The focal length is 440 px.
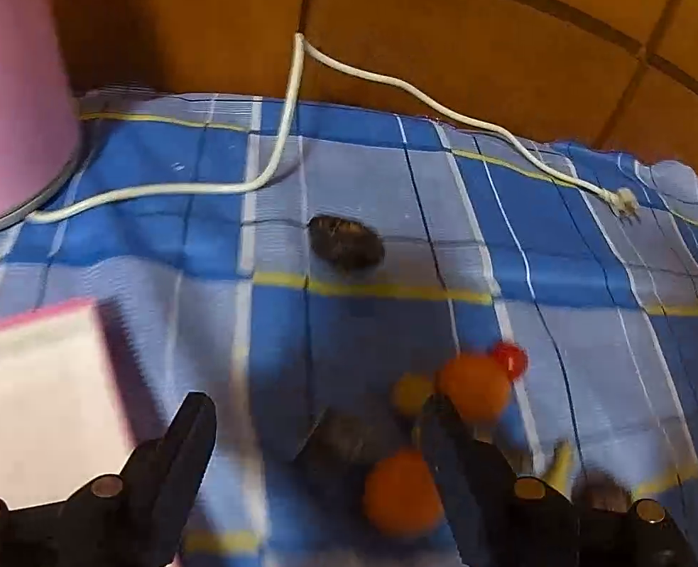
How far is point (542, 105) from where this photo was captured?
43.6 centimetres

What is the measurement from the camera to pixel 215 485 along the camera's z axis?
17.4 centimetres

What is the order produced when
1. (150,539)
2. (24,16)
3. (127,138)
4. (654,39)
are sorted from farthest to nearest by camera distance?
(654,39)
(127,138)
(24,16)
(150,539)

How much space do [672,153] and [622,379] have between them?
44.4 centimetres

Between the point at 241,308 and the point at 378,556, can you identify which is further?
the point at 241,308

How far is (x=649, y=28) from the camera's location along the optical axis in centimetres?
34.7

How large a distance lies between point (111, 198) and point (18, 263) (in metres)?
0.077

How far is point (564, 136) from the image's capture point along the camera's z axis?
47.3 centimetres

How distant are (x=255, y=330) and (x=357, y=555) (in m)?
0.130

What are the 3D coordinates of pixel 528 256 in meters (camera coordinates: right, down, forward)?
(0.144, -0.022, 0.329)

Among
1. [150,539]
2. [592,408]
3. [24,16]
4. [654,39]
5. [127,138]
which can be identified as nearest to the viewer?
[150,539]

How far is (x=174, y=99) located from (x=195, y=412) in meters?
0.340

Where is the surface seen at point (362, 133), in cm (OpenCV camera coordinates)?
(1.3, -13.3, 37.2)

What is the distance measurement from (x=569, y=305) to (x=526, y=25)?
27.9cm

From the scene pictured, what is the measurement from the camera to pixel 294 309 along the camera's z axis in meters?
0.250

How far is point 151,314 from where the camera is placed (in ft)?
0.681

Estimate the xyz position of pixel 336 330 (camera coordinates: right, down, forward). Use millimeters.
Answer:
(-7, 27, 249)

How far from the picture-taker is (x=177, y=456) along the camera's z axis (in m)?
0.079

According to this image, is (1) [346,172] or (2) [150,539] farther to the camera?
(1) [346,172]

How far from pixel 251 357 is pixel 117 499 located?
16.1 centimetres

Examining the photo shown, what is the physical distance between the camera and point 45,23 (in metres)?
0.186

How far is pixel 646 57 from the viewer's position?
1.244ft

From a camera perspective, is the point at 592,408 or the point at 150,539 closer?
the point at 150,539
